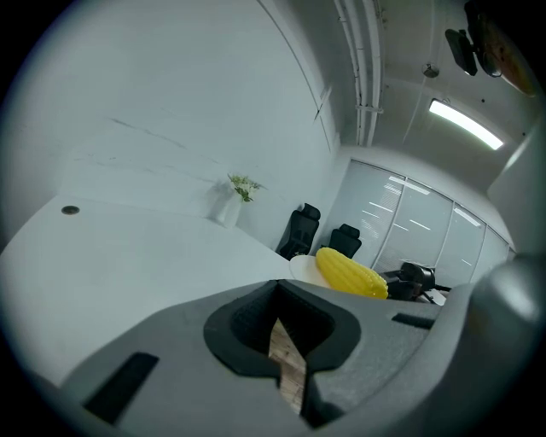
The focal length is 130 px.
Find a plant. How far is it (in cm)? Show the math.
Location: (243, 185)
Edge pixels: (230, 178), (253, 193)
Size in pixels = √((253 - 230)² + (193 - 178)²) = 27 px
Real size ≈ 15.0 cm
Distance from the camera = focal length · real size / size in pixels = 130 · 15.0 / 27 = 72.2 cm
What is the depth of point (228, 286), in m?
0.31
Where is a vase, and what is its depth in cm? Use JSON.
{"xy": [228, 208], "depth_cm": 73.1}
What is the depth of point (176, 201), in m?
0.56
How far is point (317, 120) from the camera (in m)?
1.31
